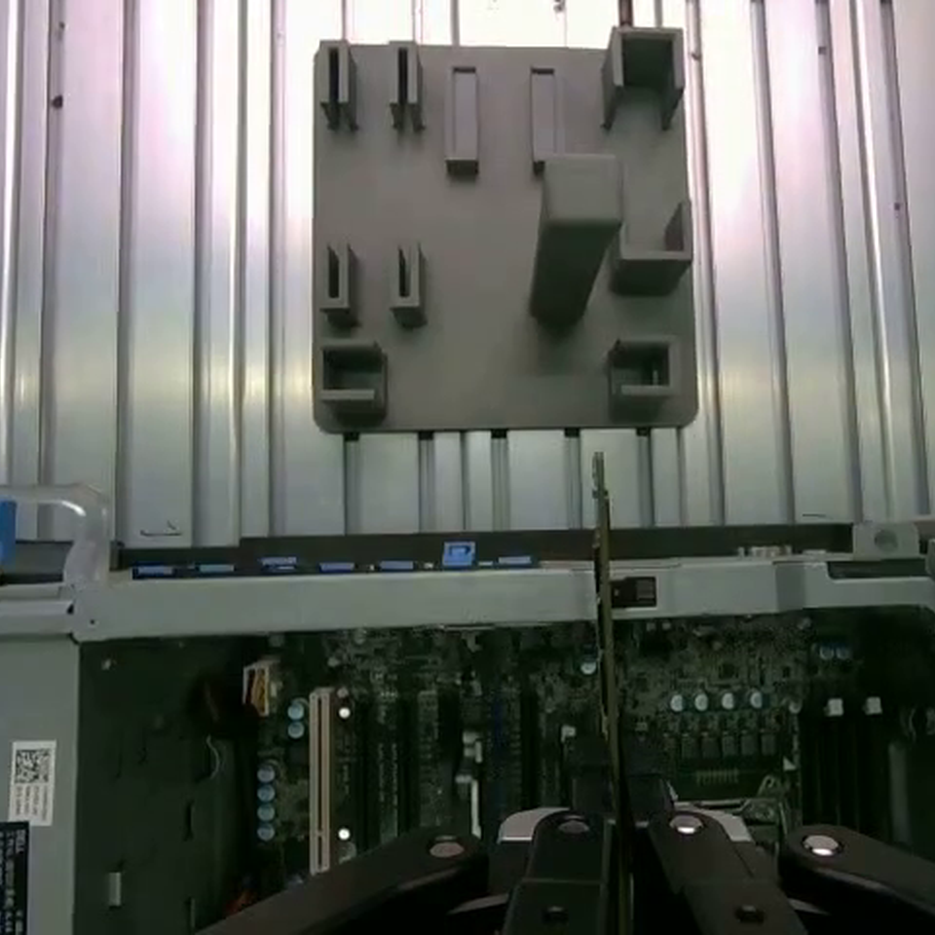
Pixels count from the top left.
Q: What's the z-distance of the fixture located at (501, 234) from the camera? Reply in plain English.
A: From the lens, the fixture located at (501, 234) is about 42.4 cm away.
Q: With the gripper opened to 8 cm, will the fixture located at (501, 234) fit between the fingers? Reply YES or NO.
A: NO
